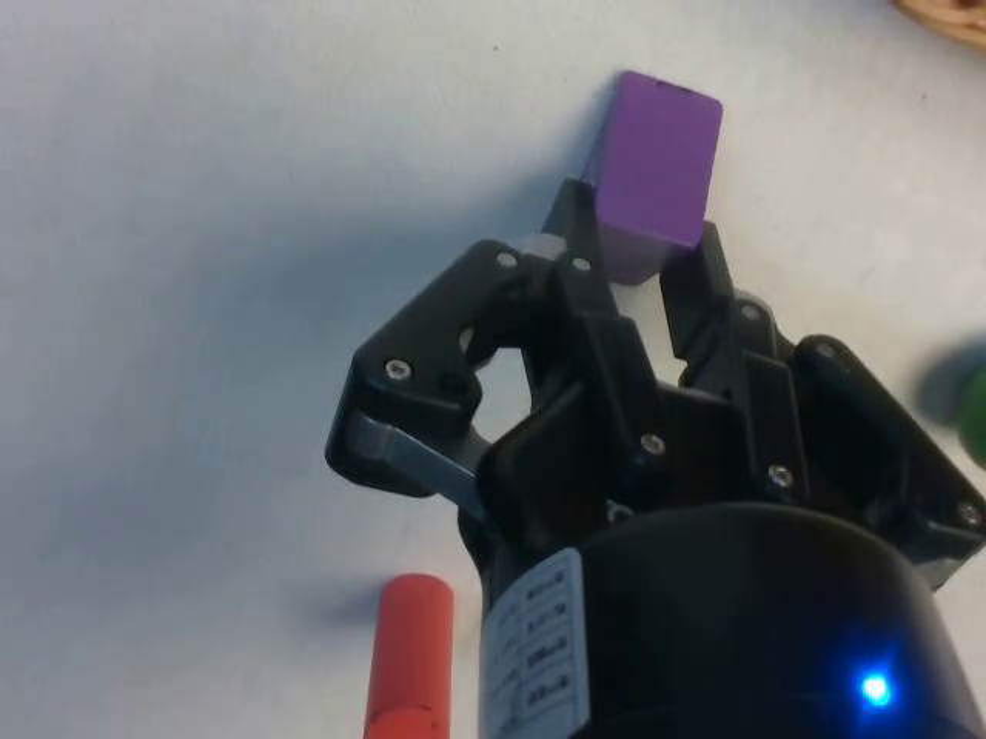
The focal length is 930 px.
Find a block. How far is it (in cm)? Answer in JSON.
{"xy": [649, 170], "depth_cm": 23.7}
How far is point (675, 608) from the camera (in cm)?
10.9
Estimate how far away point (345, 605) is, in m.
0.360
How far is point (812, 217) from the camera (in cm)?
26.5
